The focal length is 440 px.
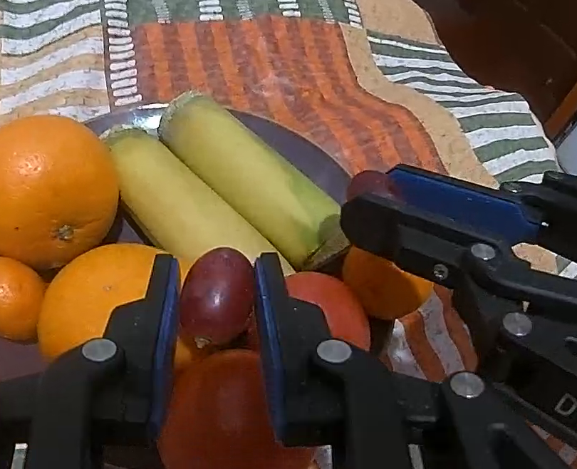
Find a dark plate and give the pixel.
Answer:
[300,157]

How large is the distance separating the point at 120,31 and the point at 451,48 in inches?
65.31

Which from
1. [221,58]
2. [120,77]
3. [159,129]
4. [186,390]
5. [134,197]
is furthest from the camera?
[221,58]

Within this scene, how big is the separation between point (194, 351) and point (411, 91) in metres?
0.257

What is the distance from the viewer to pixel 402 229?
4.85 inches

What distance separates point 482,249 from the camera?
106 millimetres

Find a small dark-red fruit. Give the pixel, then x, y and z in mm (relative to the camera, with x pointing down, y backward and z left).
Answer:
(214, 294), at (16, -112, 19)

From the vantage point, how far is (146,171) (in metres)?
0.186

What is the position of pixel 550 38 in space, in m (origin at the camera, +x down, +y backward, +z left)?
(-0.750, -1.485, -1.152)

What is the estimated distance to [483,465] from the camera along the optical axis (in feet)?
0.191

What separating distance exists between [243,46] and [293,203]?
0.497 ft

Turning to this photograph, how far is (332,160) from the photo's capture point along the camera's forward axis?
23.0cm

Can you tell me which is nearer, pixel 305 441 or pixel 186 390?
pixel 305 441

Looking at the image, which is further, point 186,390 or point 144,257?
point 144,257

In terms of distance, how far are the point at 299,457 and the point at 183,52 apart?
24.5 cm

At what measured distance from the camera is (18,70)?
0.736 feet

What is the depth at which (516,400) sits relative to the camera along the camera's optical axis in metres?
0.078

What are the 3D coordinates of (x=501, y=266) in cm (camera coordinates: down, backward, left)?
(1.0, -10.0, -5.3)

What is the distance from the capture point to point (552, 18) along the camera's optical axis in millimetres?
1439
